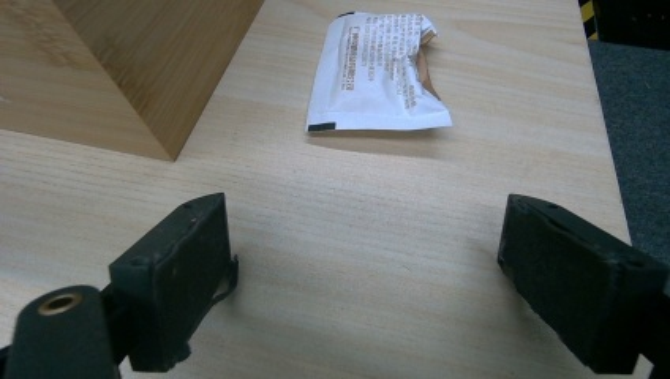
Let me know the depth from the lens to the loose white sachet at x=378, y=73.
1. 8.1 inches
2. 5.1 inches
2
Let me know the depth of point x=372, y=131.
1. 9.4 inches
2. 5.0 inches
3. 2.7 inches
2
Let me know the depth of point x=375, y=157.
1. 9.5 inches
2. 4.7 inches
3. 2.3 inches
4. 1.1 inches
2
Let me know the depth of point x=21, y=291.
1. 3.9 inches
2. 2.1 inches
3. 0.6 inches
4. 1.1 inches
1
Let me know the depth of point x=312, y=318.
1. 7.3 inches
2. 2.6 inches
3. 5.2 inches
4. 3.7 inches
4
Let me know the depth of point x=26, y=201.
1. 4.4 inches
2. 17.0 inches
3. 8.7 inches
1
